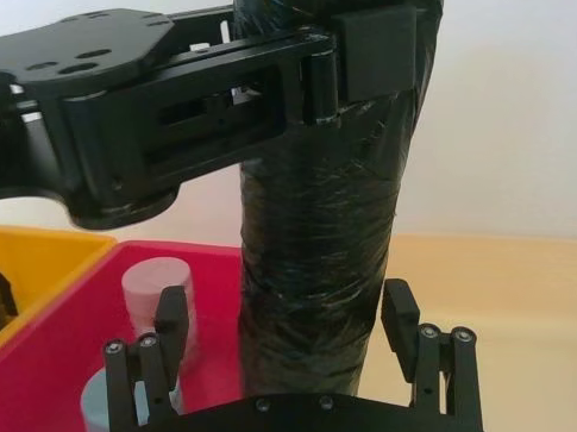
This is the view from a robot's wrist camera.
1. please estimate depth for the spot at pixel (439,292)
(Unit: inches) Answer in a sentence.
From the lens, the spot at pixel (439,292) is about 16.1 inches away.
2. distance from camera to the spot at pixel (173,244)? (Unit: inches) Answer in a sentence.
In this image, the depth of the spot at pixel (173,244) is roughly 15.9 inches.
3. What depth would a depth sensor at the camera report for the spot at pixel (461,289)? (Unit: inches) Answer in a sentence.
The scene depth at the spot at pixel (461,289) is 15.9 inches.
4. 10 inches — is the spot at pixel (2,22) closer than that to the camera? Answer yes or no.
No
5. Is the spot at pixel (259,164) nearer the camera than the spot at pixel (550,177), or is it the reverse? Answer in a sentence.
Of the spot at pixel (259,164) and the spot at pixel (550,177), the camera is closer to the spot at pixel (259,164).
